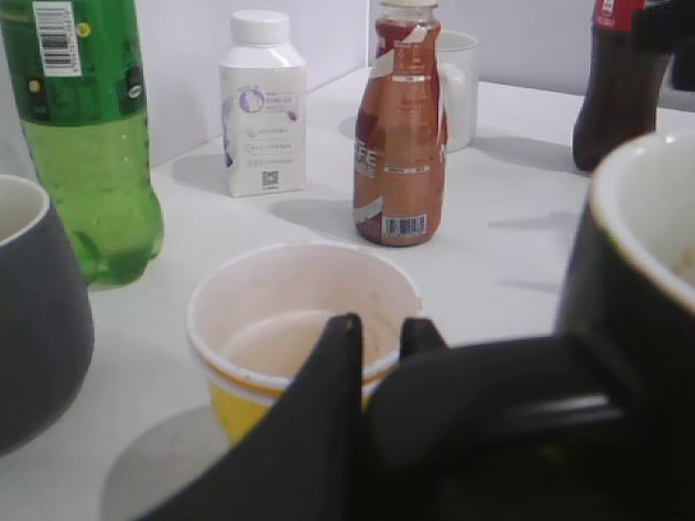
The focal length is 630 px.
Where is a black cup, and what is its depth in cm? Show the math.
Pixel: (23, 307)
Edge pixels: (24, 180), (24, 439)
Size in pixels = 439 - 180 = 259 px
True size ≈ 10.2 cm
Depth = focal length × true size / size in pixels = 630 × 10.2 / 259 = 24.8 cm
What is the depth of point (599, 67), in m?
0.481
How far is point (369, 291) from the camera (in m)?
0.217
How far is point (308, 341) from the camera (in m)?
0.224
